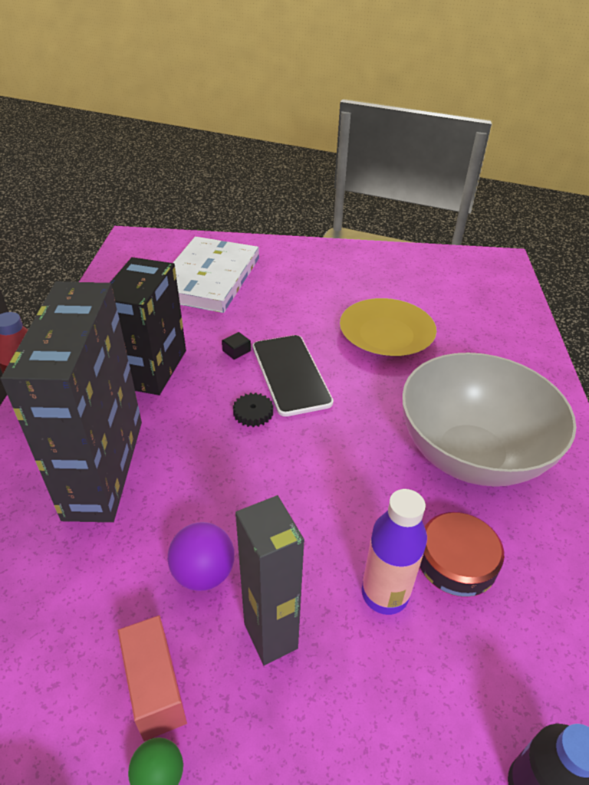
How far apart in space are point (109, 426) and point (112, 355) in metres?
0.077

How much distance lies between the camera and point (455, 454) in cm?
74.3

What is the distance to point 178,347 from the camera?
85.3 centimetres

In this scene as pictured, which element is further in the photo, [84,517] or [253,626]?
[84,517]

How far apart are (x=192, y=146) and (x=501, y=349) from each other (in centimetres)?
321.3

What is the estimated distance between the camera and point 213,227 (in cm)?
287.7

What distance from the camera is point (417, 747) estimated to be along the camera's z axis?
19.88 inches

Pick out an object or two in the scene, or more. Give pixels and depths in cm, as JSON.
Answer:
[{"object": "can", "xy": [462, 554], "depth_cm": 60.3}]

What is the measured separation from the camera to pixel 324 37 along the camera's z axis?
126.89 inches

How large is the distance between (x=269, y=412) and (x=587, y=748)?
48.8 centimetres

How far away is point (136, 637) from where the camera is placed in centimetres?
51.7

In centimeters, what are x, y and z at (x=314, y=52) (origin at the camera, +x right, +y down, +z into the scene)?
(11.3, -188.4, 328.7)

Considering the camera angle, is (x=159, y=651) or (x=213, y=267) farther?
(x=213, y=267)

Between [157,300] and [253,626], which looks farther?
[157,300]

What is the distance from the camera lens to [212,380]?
84.2 cm

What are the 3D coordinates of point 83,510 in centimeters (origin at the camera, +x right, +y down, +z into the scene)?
(-23.0, 12.9, 64.9)

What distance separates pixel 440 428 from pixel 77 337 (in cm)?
45.9

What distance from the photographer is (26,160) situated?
3.419 metres
